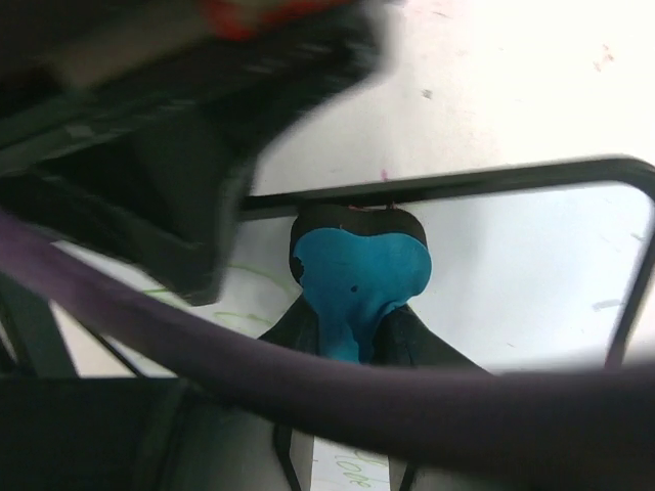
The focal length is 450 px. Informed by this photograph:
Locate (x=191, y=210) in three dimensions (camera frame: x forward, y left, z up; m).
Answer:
(0.117, 0.035, 0.009)

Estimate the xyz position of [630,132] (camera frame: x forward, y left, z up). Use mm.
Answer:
(302, -219, 82)

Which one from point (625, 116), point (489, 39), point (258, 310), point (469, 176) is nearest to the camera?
point (469, 176)

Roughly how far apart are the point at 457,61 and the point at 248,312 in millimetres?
186

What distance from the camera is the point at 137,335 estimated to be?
0.07 metres

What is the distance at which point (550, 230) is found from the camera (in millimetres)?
123

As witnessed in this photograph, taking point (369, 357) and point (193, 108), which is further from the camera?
point (369, 357)

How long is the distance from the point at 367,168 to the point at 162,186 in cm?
16.8

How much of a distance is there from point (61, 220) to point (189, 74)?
7.6 cm

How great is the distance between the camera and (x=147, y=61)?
0.07 meters

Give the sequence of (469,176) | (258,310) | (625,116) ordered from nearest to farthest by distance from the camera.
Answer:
(469,176), (258,310), (625,116)

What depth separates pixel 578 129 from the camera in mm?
290

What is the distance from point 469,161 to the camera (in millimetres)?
279

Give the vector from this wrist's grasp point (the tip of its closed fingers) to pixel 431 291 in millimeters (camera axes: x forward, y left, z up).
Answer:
(1, -28, 2)

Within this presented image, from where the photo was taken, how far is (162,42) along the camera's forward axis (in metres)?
0.07

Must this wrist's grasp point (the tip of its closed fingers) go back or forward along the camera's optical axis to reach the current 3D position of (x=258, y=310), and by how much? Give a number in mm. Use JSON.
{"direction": "forward", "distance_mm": 28}

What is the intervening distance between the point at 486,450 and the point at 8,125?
0.10m

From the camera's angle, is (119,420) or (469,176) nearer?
(119,420)

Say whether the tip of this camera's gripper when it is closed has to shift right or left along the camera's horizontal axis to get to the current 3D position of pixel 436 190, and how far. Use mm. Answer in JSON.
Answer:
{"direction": "right", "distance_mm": 22}

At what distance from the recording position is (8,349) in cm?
26.1

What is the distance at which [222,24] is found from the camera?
6.3cm

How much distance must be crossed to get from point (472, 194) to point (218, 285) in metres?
0.09

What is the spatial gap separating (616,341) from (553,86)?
184 millimetres

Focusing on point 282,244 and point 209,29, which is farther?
point 282,244

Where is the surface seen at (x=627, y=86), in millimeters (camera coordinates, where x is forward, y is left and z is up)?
(286, -205, 109)

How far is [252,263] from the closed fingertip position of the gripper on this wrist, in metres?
0.04

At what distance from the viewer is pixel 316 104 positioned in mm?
77
